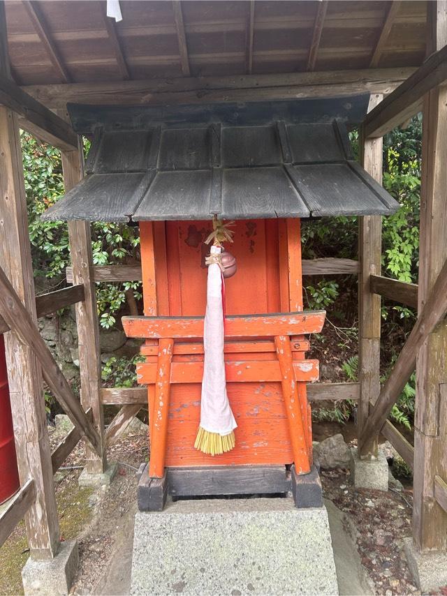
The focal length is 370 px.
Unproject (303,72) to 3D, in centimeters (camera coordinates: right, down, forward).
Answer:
(58, -165, 267)

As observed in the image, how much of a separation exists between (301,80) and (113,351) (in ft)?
12.7

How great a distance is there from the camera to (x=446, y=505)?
2021 millimetres

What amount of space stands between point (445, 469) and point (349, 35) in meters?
2.82

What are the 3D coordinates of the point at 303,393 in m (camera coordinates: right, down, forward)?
(0.47, 0.57, 2.16)

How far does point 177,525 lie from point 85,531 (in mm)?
1196

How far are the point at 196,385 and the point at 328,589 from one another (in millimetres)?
1230

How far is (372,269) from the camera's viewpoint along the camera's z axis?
3055mm

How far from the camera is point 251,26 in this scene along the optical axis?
2.32 meters

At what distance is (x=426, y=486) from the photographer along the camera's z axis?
214 centimetres

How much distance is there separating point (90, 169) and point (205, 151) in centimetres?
70

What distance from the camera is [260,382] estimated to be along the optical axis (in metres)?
2.16

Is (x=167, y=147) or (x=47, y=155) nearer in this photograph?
(x=167, y=147)

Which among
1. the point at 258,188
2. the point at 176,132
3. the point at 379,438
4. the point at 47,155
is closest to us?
the point at 258,188

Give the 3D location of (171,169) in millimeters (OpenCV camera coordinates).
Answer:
(-310, -762, 2182)

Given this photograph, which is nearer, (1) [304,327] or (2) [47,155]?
(1) [304,327]

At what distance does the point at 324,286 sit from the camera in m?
4.48

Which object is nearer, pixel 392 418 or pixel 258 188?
pixel 258 188

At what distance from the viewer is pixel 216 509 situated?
2066 mm

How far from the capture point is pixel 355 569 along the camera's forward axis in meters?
2.30

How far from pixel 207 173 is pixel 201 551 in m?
2.10

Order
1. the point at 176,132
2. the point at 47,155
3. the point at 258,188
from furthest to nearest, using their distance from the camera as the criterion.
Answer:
the point at 47,155 → the point at 176,132 → the point at 258,188

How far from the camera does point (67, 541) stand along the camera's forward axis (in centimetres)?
238
